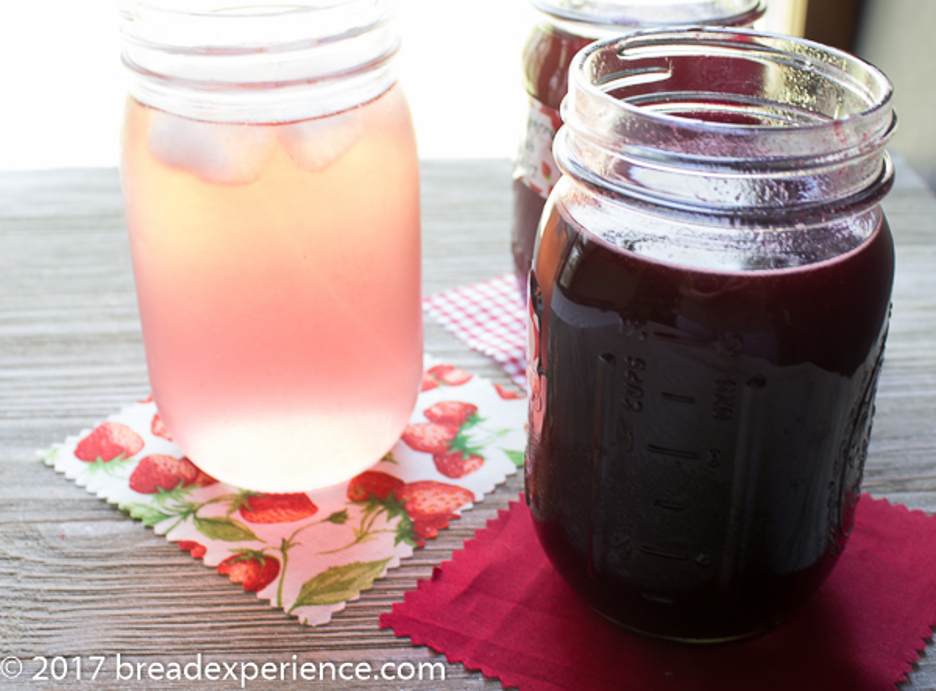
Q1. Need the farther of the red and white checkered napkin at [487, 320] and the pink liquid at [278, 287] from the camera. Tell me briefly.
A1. The red and white checkered napkin is more distant.

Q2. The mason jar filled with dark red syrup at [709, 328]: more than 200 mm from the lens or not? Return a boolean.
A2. True

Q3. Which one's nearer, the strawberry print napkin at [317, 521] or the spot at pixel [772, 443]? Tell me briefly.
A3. Should be the spot at pixel [772, 443].

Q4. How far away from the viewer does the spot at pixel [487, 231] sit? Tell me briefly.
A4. That's 552 mm.

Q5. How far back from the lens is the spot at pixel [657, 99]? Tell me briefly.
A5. Roughly 388 mm.

